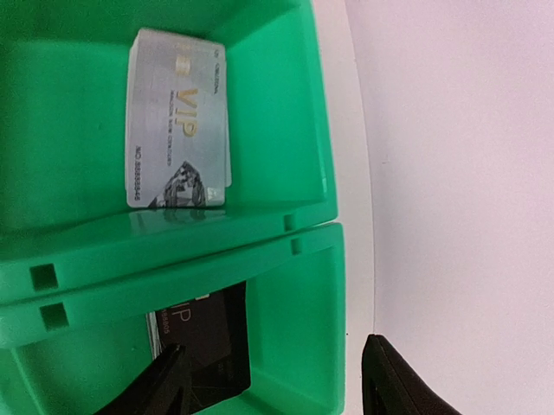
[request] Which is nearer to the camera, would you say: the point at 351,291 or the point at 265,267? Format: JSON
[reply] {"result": "point at 265,267"}
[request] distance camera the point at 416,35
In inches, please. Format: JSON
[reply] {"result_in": 10.8}
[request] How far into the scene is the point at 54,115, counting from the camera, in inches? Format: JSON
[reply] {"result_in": 4.6}
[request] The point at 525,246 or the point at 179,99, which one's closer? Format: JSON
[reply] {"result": "point at 179,99"}
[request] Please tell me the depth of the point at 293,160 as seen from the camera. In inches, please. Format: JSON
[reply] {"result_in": 5.6}
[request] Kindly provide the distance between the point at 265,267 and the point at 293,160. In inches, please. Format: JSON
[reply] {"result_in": 2.3}
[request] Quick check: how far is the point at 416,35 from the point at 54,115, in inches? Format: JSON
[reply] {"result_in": 13.8}
